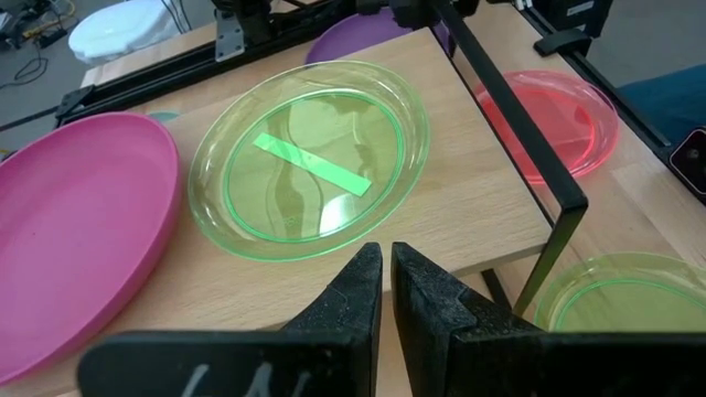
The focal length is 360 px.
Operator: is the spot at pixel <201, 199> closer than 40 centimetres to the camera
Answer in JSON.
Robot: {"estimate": true}
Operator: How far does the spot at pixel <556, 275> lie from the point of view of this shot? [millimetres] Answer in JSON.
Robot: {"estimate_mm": 302}
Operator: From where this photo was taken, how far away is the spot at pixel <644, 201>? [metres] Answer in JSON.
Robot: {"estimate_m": 0.317}
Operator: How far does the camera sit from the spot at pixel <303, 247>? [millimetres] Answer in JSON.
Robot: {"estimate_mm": 205}
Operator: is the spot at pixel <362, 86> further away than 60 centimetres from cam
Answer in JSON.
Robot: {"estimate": false}
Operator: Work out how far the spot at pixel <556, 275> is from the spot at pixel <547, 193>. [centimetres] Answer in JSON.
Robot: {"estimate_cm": 15.2}
